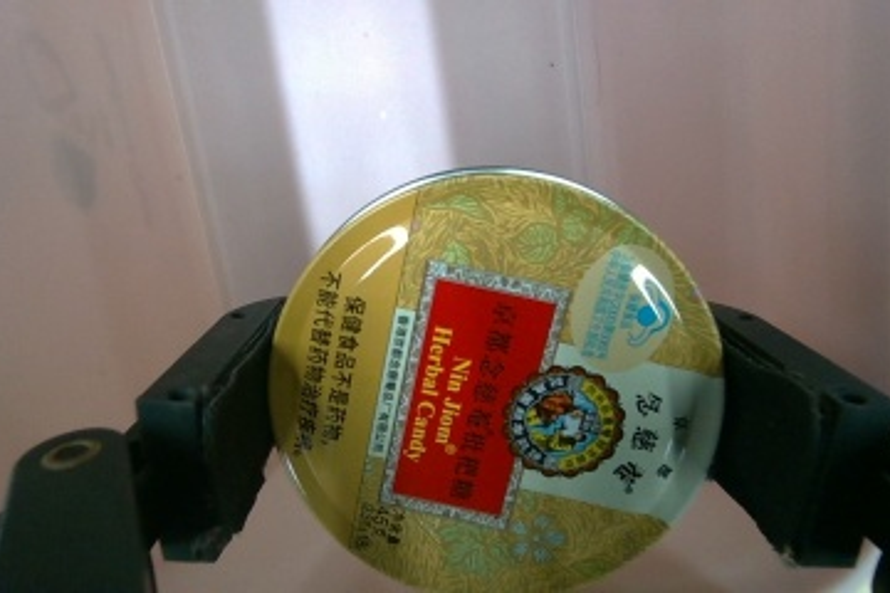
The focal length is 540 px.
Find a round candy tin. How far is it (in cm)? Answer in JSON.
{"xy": [498, 357], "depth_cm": 7.0}
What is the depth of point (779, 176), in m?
0.202
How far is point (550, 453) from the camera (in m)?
0.073
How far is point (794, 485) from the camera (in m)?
0.065
